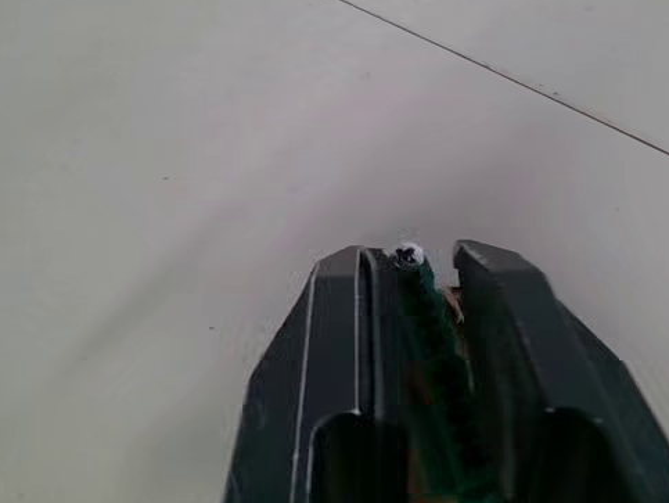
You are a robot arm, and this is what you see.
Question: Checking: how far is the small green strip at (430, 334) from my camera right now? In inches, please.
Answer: about 3.7 inches

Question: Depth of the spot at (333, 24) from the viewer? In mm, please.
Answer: about 157 millimetres

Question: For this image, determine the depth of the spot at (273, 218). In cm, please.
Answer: about 12.1 centimetres

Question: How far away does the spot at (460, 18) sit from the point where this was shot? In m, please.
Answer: about 0.155 metres

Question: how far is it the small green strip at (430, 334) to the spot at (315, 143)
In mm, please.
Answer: about 60 millimetres

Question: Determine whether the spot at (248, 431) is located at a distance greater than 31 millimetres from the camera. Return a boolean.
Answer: true

